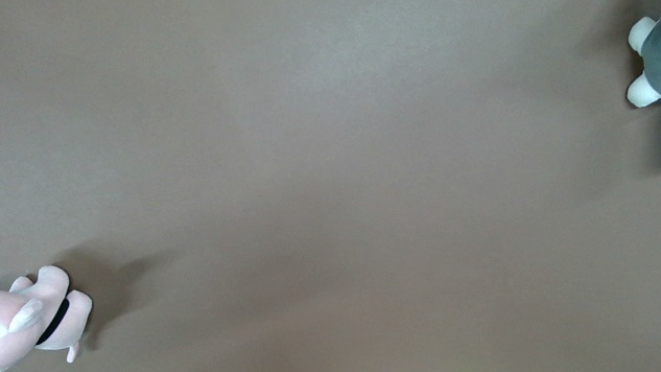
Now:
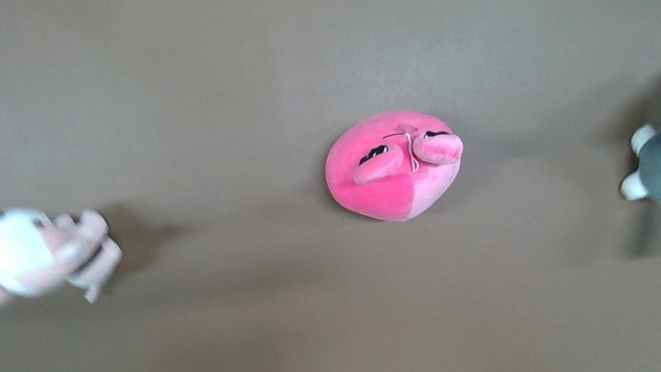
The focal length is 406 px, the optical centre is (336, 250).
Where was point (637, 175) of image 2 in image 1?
[644, 77]
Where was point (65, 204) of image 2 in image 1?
[15, 265]
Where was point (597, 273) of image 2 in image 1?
[620, 199]
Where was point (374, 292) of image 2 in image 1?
[379, 278]
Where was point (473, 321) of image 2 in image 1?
[494, 284]
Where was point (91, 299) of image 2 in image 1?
[72, 360]
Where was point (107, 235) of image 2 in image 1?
[70, 288]
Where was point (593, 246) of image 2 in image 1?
[609, 170]
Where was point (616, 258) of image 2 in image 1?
[637, 177]
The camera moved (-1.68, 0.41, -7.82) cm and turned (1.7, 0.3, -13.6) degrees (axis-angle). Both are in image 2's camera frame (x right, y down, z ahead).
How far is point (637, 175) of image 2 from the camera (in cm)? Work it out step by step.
Match in image 1: (644, 77)
Lens distortion: small
With the camera's turn undone = (644, 77) rotated by (-1.7, -0.3, 13.6) degrees = (668, 167)
Parallax in x = 668 - 637 = 31 px
Pixels from centre = 668 - 336 = 332 px
Depth = (focal length × move right - pixels from centre × move ahead) / parallax = (406 × (-1.68) - 332 × (-7.82)) / 31 = (-682.08 - (-2596.24)) / 31 = 1914.16 / 31 = 61.7 cm
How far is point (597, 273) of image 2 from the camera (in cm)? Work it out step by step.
Match in image 1: (620, 199)
Lens distortion: small
With the camera's turn undone = (620, 199) rotated by (-1.7, -0.3, 13.6) degrees = (619, 279)
Parallax in x = 619 - 597 = 22 px
Pixels from centre = 619 - 336 = 283 px
Depth = (focal length × move right - pixels from centre × move ahead) / parallax = (406 × (-1.68) - 283 × (-7.82)) / 22 = (-682.08 - (-2213.06)) / 22 = 1530.98 / 22 = 69.6 cm
